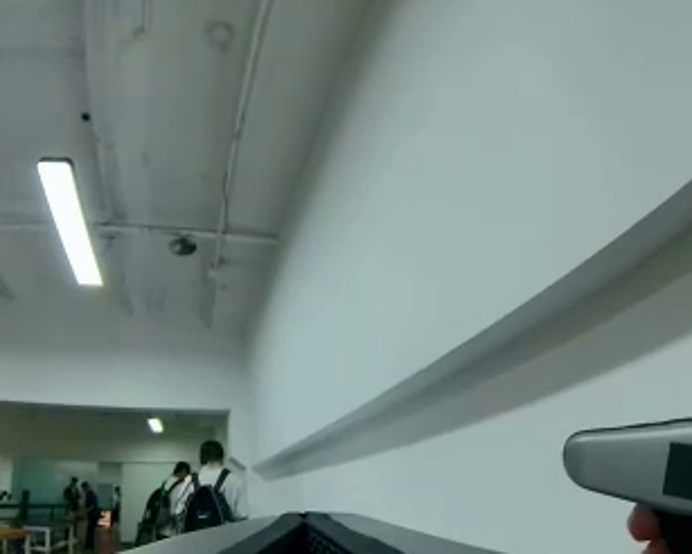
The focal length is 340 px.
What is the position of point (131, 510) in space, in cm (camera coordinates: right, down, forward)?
(-293.9, 315.1, 341.3)

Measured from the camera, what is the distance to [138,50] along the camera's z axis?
5.064 ft

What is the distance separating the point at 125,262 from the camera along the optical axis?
259.0 cm

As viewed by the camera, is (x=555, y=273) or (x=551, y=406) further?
(x=551, y=406)

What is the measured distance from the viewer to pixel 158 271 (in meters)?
2.86

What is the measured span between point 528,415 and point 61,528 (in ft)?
18.64

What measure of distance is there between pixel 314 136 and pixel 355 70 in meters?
0.56

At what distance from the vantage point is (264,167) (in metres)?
2.18

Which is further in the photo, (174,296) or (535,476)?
(174,296)

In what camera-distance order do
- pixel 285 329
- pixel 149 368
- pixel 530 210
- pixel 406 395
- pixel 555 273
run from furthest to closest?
1. pixel 149 368
2. pixel 285 329
3. pixel 406 395
4. pixel 530 210
5. pixel 555 273

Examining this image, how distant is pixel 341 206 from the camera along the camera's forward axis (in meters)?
1.55

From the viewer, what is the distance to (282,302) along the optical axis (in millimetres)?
2301

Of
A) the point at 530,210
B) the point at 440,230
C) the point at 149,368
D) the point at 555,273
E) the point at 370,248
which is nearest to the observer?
the point at 555,273

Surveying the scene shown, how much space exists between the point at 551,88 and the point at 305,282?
1.48 m

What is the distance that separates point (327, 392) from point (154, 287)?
245.4 centimetres

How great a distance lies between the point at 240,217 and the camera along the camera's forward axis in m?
2.48

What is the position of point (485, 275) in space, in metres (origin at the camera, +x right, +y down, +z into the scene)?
(0.307, -0.009, 0.743)

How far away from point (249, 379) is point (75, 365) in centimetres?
183.4

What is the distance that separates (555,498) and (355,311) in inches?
35.05

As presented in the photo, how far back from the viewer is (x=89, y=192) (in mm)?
2218

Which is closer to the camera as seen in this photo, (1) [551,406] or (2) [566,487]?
(2) [566,487]

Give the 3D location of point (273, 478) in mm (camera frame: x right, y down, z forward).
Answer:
(-617, 1786, 2626)

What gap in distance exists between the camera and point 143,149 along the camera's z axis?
201.7 centimetres
